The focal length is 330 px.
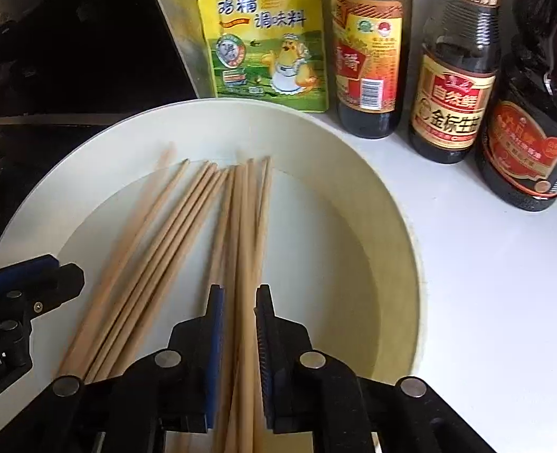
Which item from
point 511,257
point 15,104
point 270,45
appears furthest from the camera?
point 15,104

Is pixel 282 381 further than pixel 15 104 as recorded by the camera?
No

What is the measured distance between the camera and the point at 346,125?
29.1cm

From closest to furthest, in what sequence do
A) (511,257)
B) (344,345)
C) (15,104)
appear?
(344,345) → (511,257) → (15,104)

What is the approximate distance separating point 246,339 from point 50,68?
431mm

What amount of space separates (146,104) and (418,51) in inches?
11.37

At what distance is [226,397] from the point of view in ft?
0.545

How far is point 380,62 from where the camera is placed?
216 mm

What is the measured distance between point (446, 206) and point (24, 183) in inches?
17.71

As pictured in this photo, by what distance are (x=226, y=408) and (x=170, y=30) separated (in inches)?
11.76

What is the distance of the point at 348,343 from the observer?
7.04 inches

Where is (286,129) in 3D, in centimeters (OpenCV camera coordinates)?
(0.7, -6.5, 21.4)

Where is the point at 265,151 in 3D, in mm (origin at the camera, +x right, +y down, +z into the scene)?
(-9, -57, 242)

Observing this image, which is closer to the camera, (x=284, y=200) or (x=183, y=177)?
(x=284, y=200)

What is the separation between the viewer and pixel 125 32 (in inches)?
9.73

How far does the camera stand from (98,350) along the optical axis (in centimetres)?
18.8

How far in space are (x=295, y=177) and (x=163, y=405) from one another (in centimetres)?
19.6

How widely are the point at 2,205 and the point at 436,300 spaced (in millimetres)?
419

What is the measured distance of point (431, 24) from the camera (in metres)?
0.186

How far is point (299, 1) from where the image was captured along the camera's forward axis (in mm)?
243

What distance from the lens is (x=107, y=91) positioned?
0.324 meters

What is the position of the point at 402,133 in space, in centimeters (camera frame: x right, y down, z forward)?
(12.3, -8.8, 29.2)
